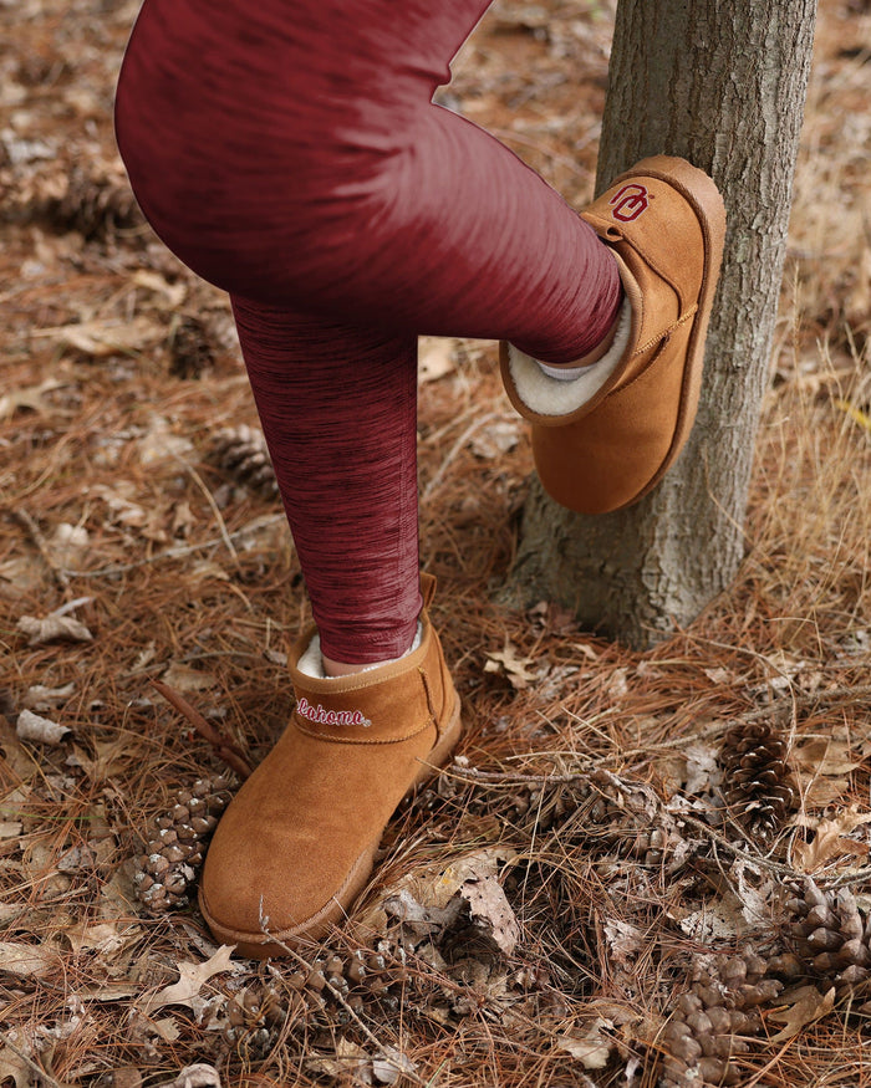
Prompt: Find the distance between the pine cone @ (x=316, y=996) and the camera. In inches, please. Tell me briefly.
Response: From where the picture was taken, the pine cone @ (x=316, y=996) is about 34.8 in away.

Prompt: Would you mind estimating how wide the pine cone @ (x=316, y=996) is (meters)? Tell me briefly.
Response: To grasp the pine cone @ (x=316, y=996), the gripper must open about 0.049 m.

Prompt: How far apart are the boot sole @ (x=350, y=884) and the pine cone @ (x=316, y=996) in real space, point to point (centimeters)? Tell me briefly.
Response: The straight-line distance between the boot sole @ (x=350, y=884) and the pine cone @ (x=316, y=996) is 8.6 cm.

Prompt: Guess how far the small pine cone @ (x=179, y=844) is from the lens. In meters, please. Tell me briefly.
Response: Along the camera's viewing axis, the small pine cone @ (x=179, y=844) is 0.968 m out.

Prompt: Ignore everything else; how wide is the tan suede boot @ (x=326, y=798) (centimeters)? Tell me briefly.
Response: Width-wise, the tan suede boot @ (x=326, y=798) comes in at 9.2 cm.

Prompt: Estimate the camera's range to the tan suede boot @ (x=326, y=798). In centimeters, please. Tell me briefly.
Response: The camera is separated from the tan suede boot @ (x=326, y=798) by 96.2 cm.

